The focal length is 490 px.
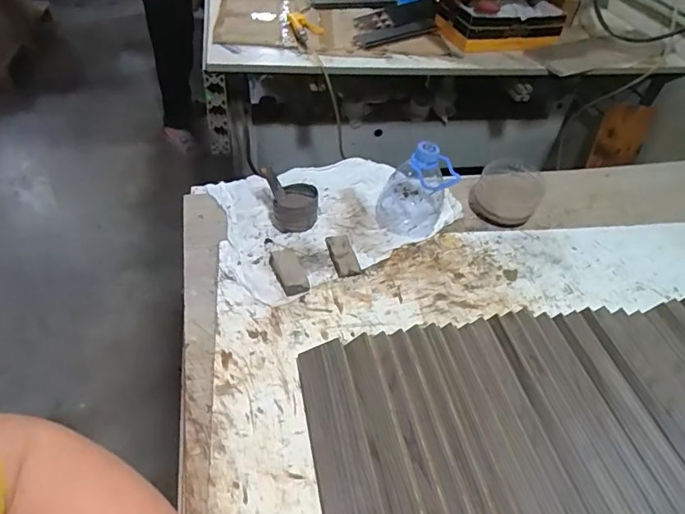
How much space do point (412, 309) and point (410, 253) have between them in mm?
104

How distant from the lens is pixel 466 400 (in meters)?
0.499

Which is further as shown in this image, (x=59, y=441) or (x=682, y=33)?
(x=682, y=33)

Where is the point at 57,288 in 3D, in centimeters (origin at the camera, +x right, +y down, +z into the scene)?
(-111.5, 12.4, 189.7)

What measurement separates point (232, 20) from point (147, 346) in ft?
3.668

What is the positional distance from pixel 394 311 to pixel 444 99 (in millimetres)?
1284

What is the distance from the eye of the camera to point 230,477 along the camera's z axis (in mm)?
460

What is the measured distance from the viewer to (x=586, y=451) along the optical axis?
472mm

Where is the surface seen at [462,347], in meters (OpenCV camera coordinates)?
(0.133, 0.101, 0.542)

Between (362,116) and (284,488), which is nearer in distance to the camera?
(284,488)

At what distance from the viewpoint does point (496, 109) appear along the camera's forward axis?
1779 millimetres

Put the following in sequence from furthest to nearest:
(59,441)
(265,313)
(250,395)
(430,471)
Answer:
(265,313)
(250,395)
(430,471)
(59,441)

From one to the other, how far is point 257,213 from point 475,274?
1.103ft

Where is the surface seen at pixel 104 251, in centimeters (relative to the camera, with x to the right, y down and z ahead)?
(-99.2, -2.2, 202.6)

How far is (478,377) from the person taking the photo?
52.0 cm

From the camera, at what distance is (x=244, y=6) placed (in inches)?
62.25

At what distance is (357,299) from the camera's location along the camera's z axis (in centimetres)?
63.8

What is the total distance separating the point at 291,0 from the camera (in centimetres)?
162.0

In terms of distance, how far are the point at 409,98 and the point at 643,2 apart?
0.736 meters

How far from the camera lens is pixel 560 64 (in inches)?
53.79

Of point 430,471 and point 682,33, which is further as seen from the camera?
point 682,33

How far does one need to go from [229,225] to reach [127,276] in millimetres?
1374

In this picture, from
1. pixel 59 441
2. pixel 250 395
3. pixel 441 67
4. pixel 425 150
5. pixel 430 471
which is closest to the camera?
pixel 59 441
